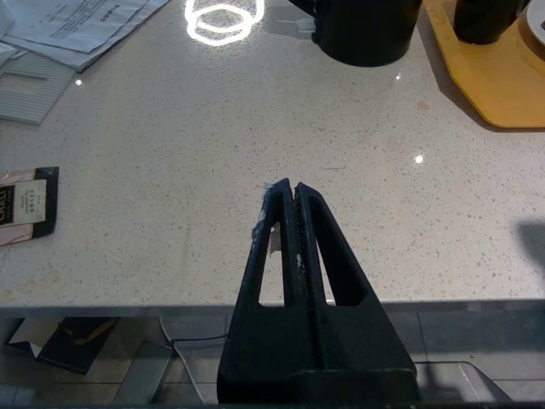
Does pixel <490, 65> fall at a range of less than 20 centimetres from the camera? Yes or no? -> No
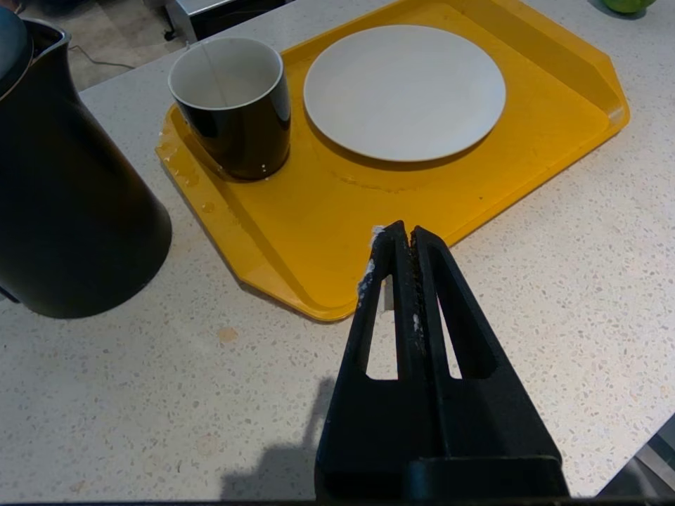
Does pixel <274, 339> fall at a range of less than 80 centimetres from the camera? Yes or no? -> Yes
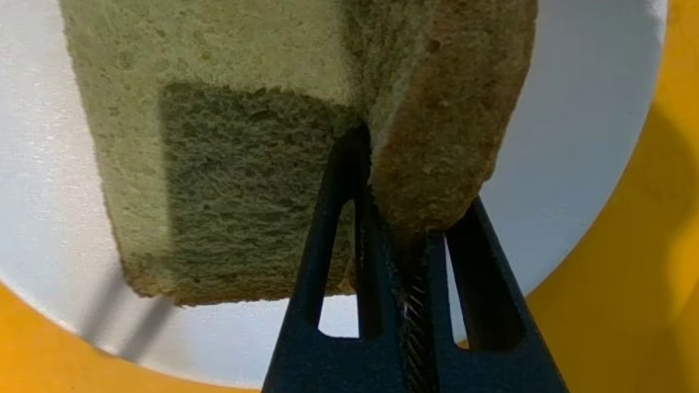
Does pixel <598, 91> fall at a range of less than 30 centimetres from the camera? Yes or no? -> Yes
